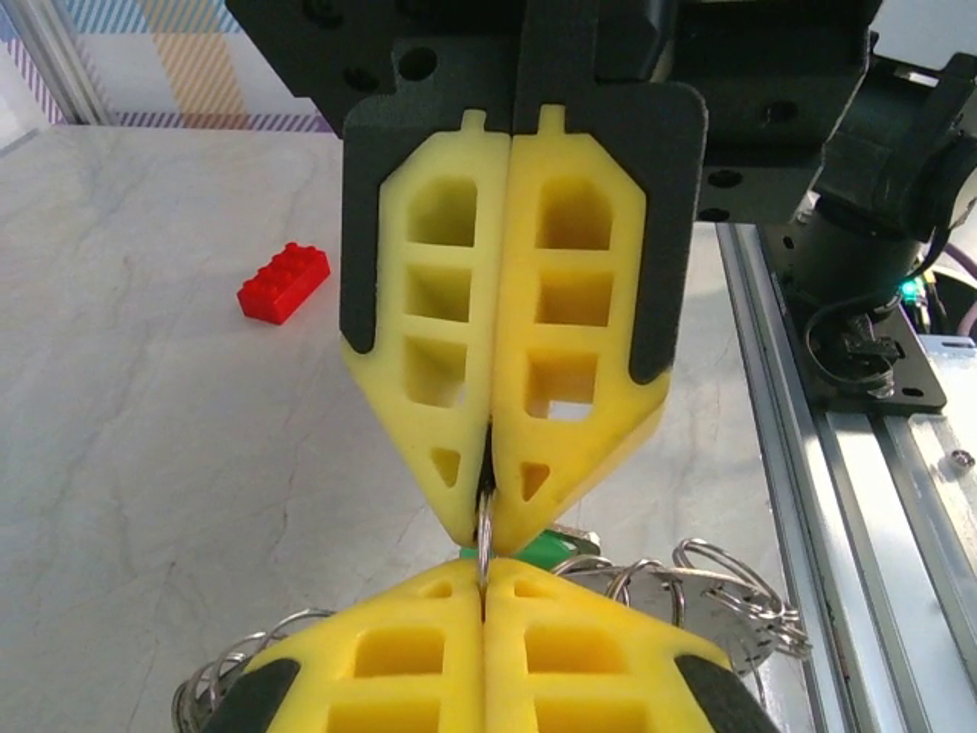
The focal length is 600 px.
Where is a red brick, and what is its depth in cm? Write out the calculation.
Location: (284, 283)
Opposite edges: (250, 316), (318, 248)
Apparent span = sqrt((318 - 250)^2 + (316 - 248)^2) = 96 px
Physical span ≈ 6.8 cm
Depth = focal length * physical span / apparent span = 600 * 6.8 / 96 = 42.5 cm
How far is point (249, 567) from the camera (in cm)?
27.8
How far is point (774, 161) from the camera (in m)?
0.11
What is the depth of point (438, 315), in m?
0.10
